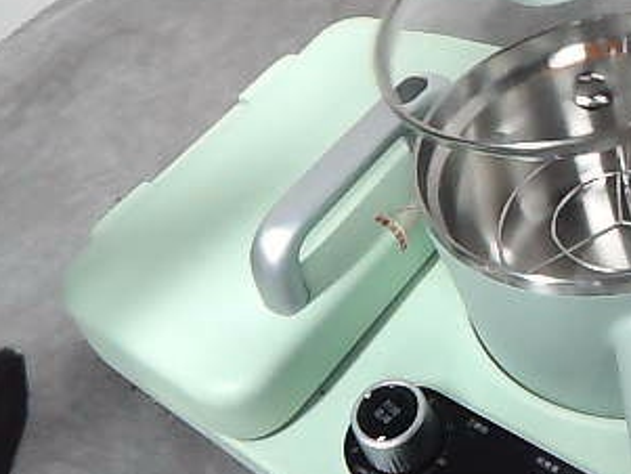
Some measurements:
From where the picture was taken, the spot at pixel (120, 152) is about 0.734 m away.
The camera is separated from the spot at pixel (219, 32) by 0.809 m.
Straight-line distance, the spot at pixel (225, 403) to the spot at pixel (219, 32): 0.461 m.
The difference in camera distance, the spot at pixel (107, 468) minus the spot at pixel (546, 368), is 0.156 m.
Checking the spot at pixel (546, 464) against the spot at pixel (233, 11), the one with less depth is the spot at pixel (546, 464).
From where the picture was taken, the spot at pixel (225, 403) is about 0.423 m away.
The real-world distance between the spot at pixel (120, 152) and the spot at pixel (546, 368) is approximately 0.449 m.
